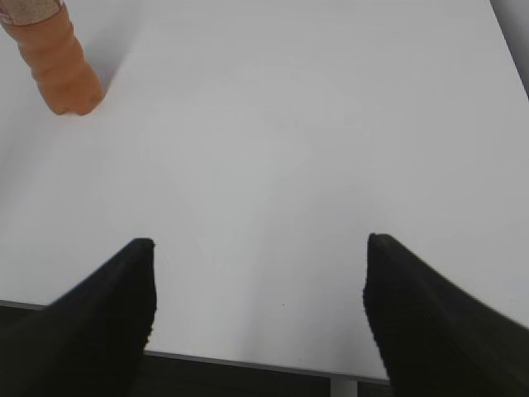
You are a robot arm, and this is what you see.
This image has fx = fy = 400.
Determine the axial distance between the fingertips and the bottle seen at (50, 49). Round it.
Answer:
32 cm
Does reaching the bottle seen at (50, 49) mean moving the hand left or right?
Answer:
left
